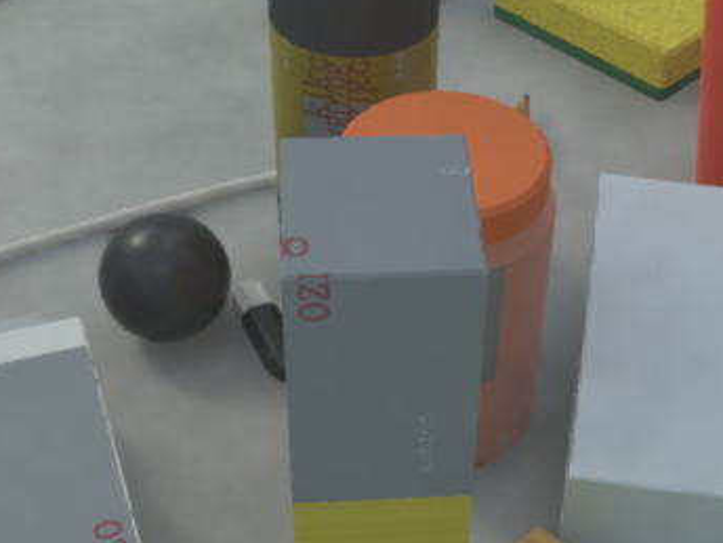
The z-distance from the camera to the surface at (427, 22) is 0.491 metres.
The surface at (518, 150) appears at a camera distance of 0.443 metres.
The surface at (80, 339) has a depth from the camera of 0.441 metres.
The surface at (507, 312) appears at a camera distance of 0.447 metres.
The range from the camera to the surface at (368, 527) is 0.341 metres.
The range from the camera to the surface at (606, 398) is 0.458 metres.
Looking through the camera, the surface at (518, 466) is about 0.500 metres away.
Straight-line distance, the surface at (80, 339) to the surface at (427, 22): 0.159 metres.
